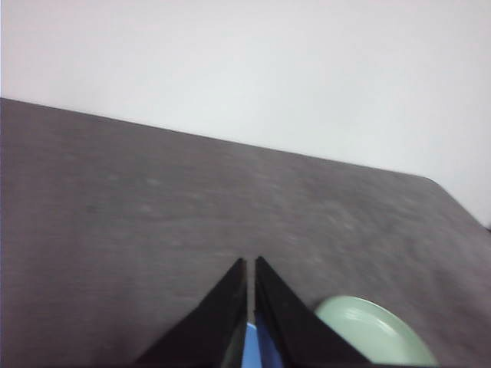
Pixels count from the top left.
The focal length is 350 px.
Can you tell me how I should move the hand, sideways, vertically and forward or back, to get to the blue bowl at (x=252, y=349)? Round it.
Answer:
0 cm left, 23 cm down and 19 cm forward
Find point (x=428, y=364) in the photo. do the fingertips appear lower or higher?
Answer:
higher
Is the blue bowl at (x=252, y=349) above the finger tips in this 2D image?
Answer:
no
